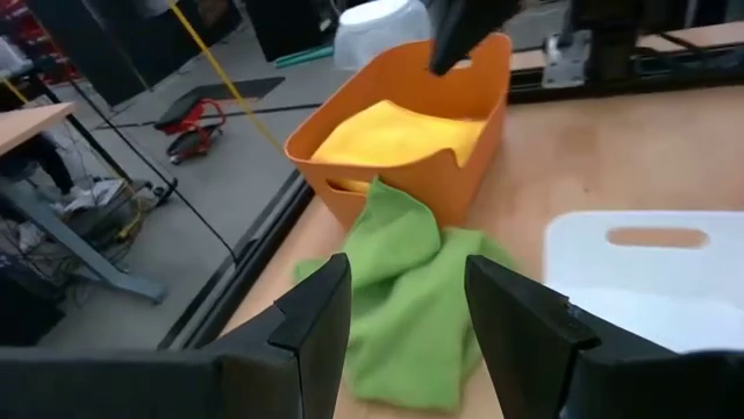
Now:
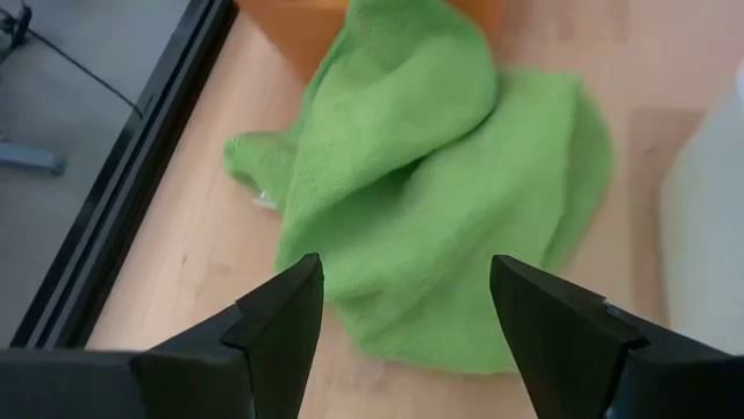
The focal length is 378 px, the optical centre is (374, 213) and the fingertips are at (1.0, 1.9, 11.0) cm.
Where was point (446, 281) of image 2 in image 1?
[401, 337]
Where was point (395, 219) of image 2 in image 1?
[379, 308]
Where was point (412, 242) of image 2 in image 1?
[383, 315]
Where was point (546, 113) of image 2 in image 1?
[466, 249]
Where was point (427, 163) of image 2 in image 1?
[400, 277]
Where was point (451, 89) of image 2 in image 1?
[415, 237]
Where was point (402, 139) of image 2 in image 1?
[386, 261]
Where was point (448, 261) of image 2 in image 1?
[403, 325]
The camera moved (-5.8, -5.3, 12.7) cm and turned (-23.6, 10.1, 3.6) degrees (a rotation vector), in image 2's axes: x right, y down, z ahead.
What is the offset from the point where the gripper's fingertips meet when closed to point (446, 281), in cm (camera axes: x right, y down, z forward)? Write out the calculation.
Match in image 1: (401, 337)
Lens distortion: small
Without the rotation = (401, 337) rotated by (23.6, -10.1, -3.6) degrees = (336, 177)
Parallax in x = 336 - 446 = -110 px
Pixels from centre = 336 - 374 = -38 px
Depth = (focal length · move right - pixels from centre · move ahead) / parallax = (378 · (-5.8) - (-38) · 12.7) / (-110) = (-2192.4 - (-482.6)) / (-110) = -1709.8 / (-110) = 15.5 cm
Right of the camera = (x - centre x) · depth / focal length = (446 - 374) · 15.5 / 378 = 3.0 cm
Down from the camera = (y - centre y) · depth / focal length = (281 - 213) · 15.5 / 378 = 2.8 cm
From the fingertips = (right, down, depth) - fingertips = (3.0, 2.8, 15.5) - (1.0, 1.9, 11.0) = (2.0, 0.9, 4.5) cm
Between the fingers? no
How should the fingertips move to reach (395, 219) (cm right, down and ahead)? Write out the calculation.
Match in image 1: (379, 308)
Lens distortion: small
Without the rotation = (379, 308) rotated by (23.6, -10.1, -3.6) degrees = (312, 151)
Parallax in x = 312 - 395 = -83 px
Pixels from centre = 312 - 374 = -62 px
Depth = (focal length · move right - pixels from centre · move ahead) / parallax = (378 · (-5.8) - (-62) · 12.7) / (-83) = (-2192.4 - (-787.4)) / (-83) = -1405 / (-83) = 16.9 cm
Right of the camera = (x - centre x) · depth / focal length = (395 - 374) · 16.9 / 378 = 0.9 cm
Down from the camera = (y - centre y) · depth / focal length = (219 - 213) · 16.9 / 378 = 0.3 cm
From the fingertips = (right, down, depth) - fingertips = (0.9, 0.3, 16.9) - (1.0, 1.9, 11.0) = (-0.1, -1.6, 5.9) cm
Between the fingers? no
